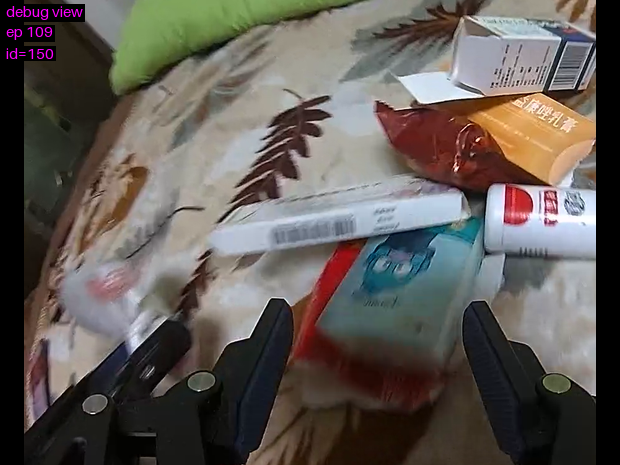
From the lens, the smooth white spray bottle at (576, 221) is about 123 mm away.
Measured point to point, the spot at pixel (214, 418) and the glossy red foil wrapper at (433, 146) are 142 mm apart.
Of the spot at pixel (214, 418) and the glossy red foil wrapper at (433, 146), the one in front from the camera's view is the spot at pixel (214, 418).
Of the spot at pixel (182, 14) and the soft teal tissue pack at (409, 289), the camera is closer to the soft teal tissue pack at (409, 289).
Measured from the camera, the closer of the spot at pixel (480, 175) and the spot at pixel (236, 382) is the spot at pixel (236, 382).
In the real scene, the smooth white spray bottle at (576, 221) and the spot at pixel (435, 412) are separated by 98 mm, point to point.
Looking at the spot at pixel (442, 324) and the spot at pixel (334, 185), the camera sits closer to the spot at pixel (442, 324).
